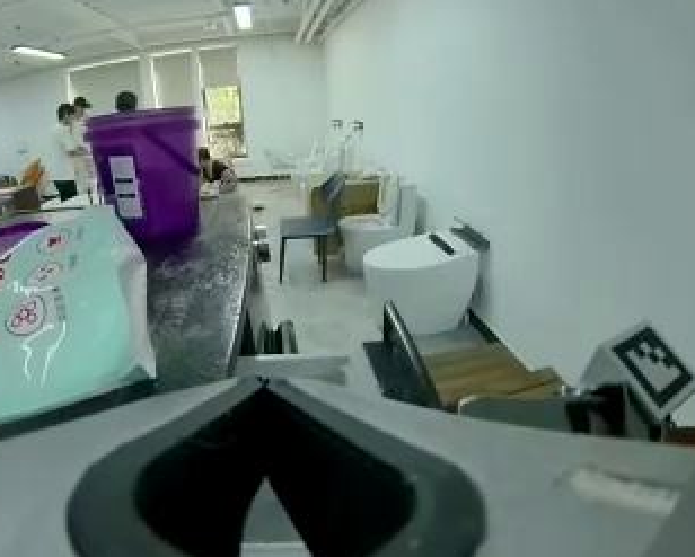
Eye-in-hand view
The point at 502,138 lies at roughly 1.7 m from the camera.
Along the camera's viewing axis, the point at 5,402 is 0.1 m out.
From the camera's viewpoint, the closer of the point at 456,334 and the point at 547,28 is the point at 547,28.
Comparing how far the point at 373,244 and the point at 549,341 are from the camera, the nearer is the point at 549,341.
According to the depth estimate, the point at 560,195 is 1.4 m from the camera.
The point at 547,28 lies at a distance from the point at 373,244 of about 1.8 m.
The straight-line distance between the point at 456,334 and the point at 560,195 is 1.0 m.
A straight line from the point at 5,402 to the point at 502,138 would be 2.0 m long.
